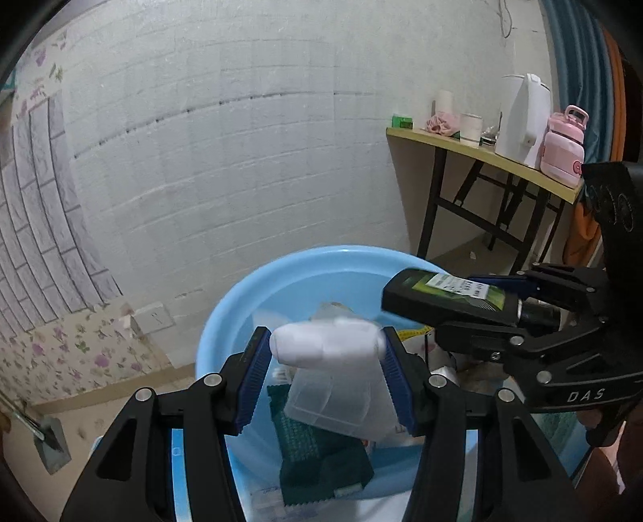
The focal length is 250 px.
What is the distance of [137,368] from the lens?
65.4 centimetres

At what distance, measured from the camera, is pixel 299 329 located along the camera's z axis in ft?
0.38

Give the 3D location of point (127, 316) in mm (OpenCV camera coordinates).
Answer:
(-579, 141, 550)

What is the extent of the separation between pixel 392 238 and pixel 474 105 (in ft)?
2.55

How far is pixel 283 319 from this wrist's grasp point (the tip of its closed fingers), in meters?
0.14

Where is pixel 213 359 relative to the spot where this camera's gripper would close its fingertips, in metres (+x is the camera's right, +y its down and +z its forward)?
(-0.086, 0.037, 0.041)

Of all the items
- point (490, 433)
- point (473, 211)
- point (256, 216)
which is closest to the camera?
point (490, 433)

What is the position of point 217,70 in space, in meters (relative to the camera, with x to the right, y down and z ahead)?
(-0.235, -0.439, 0.377)

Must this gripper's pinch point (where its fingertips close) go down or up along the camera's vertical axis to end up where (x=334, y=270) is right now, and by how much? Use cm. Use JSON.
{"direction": "up", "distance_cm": 3.3}

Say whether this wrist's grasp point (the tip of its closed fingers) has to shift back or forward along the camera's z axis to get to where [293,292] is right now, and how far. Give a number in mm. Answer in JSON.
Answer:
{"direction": "forward", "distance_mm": 141}

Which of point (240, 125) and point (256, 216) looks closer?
point (240, 125)

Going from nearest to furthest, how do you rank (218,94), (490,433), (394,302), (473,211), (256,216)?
(490,433), (394,302), (218,94), (256,216), (473,211)

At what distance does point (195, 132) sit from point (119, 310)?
0.54 meters

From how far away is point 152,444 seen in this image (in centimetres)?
4.3

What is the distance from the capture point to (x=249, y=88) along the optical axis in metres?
0.44

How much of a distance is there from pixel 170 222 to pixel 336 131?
19.62 inches

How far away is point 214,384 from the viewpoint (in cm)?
7.2

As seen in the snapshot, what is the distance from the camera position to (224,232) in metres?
0.61

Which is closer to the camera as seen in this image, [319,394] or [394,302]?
[319,394]

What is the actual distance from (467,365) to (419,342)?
47 mm

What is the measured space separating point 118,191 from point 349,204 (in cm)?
66.6

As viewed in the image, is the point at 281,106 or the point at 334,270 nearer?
the point at 334,270

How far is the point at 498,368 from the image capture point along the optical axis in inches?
4.60

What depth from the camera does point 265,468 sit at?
0.10 metres

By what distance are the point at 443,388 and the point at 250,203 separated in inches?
24.41

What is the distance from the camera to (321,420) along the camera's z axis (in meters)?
0.11

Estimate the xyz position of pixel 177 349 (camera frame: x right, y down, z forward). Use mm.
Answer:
(-504, 279, 712)
